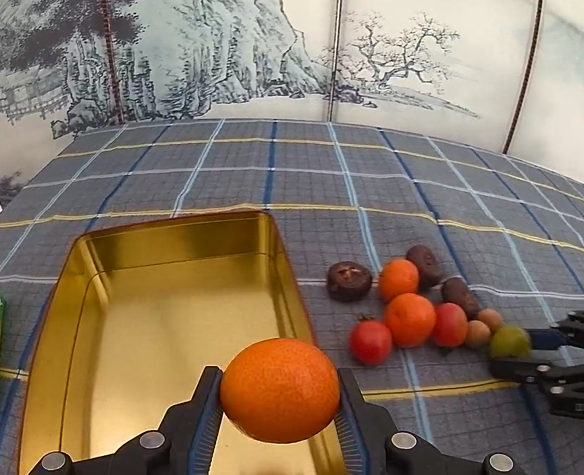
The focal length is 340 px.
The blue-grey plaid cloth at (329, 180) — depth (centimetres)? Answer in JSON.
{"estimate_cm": 44.6}

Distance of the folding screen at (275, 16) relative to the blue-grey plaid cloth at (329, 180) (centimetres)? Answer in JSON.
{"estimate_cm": 44.1}

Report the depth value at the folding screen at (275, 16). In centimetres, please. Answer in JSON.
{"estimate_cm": 60.9}

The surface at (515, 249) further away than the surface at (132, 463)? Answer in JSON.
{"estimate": true}

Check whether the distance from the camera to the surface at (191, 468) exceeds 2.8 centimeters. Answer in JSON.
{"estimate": true}

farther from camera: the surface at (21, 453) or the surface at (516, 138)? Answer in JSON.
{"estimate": "surface at (516, 138)"}

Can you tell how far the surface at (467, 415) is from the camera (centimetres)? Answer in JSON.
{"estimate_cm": 19.5}

